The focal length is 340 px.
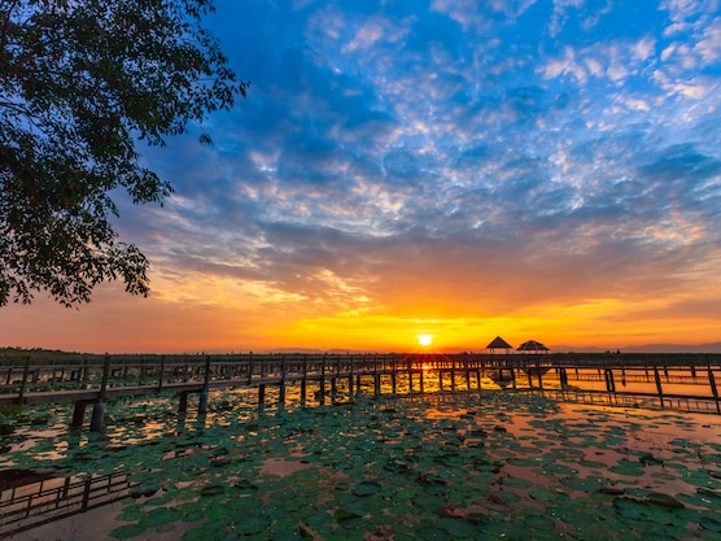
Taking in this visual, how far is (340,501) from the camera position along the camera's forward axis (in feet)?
19.1

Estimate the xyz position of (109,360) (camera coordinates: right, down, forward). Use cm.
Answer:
(-917, 328, 1222)

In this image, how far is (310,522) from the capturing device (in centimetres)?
499

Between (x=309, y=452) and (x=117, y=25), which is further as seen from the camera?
(x=309, y=452)

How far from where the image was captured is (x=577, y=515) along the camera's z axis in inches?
208

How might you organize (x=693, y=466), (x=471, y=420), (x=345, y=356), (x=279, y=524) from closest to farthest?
(x=279, y=524) < (x=693, y=466) < (x=471, y=420) < (x=345, y=356)

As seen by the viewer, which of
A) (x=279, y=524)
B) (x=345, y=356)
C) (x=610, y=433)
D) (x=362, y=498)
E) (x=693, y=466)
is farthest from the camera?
(x=345, y=356)

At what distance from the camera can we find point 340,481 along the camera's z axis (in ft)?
22.5

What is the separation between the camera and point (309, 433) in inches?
450

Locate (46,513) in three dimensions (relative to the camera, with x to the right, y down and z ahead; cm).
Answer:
(-507, 392, 538)

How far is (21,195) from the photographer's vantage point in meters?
6.87

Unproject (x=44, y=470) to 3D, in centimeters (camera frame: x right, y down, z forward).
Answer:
(-690, 437, 729)

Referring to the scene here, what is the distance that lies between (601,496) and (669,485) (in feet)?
6.12

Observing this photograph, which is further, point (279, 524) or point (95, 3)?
point (95, 3)

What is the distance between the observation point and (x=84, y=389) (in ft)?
40.7

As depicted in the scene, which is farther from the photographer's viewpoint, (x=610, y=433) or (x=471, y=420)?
(x=471, y=420)

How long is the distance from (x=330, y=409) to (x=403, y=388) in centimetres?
1782

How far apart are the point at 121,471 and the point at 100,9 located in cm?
971

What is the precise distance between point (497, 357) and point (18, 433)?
3991cm

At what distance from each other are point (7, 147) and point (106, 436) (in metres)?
8.96

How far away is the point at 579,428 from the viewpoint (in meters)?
12.5

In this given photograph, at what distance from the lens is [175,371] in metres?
32.5

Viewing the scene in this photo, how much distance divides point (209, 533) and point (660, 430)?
50.8ft
